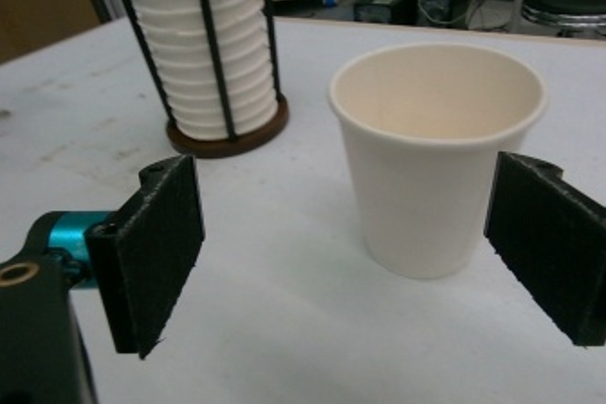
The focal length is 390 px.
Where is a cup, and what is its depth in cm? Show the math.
Pixel: (437, 103)
Opposite edges: (424, 44), (475, 247)
Size in the image = sqrt((475 - 424)^2 + (247 - 44)^2) = 209 px
Actual size ≈ 10.2 cm
Distance from the camera = focal length * actual size / size in the image = 390 * 10.2 / 209 = 19.0 cm
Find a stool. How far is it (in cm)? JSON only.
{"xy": [572, 6], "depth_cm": 108.4}
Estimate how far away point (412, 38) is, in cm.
45.4
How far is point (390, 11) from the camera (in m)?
1.536
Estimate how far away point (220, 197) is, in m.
0.269
